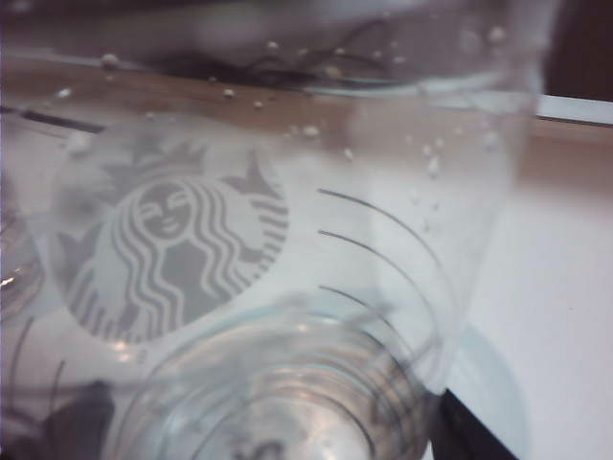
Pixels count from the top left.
Please tell me the depth of the surface at column 208, row 315 as seen from the camera. (Unit: centimetres) Leave out the unit.

19.6

Please tell me the depth of the surface at column 3, row 350 as seen from the camera. (Unit: centimetres) Leave out the unit.

18.8

the depth at the surface at column 318, row 266? (Unit: centimetres) Leave out the unit.

21.6

